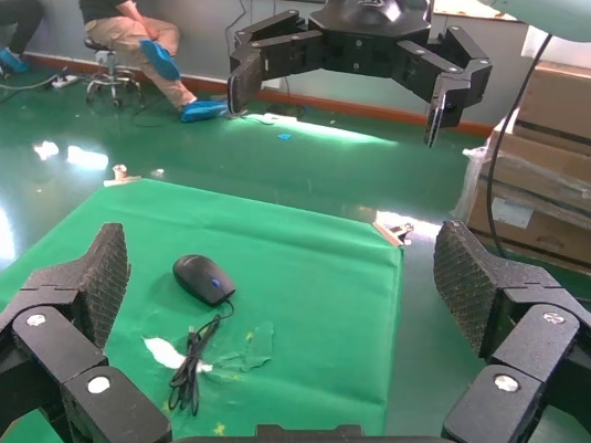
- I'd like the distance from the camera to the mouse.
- about 74.2 centimeters
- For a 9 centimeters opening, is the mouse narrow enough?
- yes
